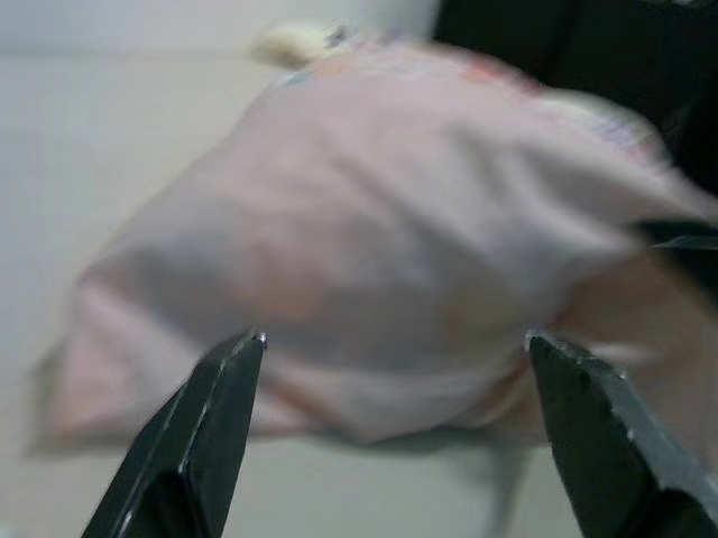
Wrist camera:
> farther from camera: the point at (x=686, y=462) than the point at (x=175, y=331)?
No
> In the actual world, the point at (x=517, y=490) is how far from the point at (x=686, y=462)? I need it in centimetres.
24.0 centimeters
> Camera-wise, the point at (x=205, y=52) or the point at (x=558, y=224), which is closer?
The point at (x=558, y=224)
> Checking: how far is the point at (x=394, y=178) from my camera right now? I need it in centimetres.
26.1 centimeters
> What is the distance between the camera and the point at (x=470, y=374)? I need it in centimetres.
27.0 centimeters
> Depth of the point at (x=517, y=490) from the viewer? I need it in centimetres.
27.7 centimeters
